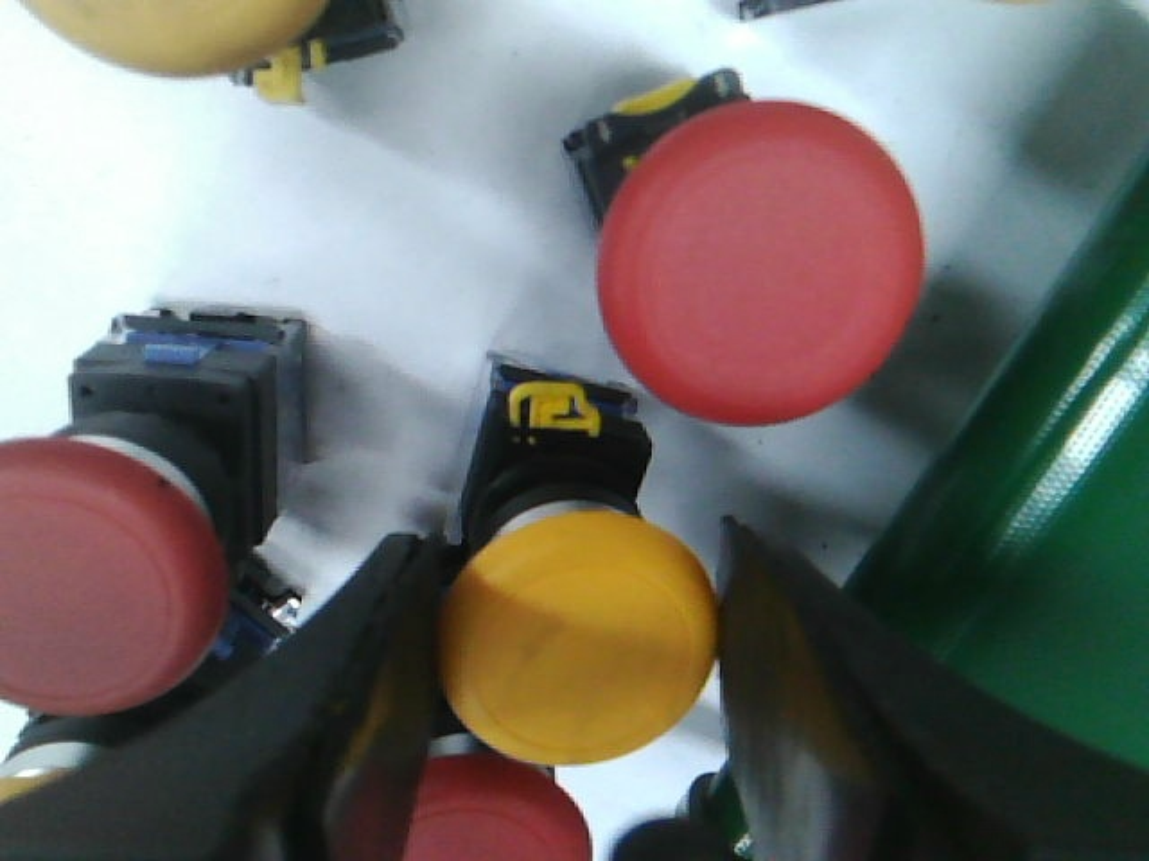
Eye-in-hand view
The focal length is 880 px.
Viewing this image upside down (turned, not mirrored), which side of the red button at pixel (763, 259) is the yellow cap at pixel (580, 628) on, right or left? right
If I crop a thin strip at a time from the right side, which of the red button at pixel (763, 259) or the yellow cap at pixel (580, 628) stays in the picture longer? the yellow cap
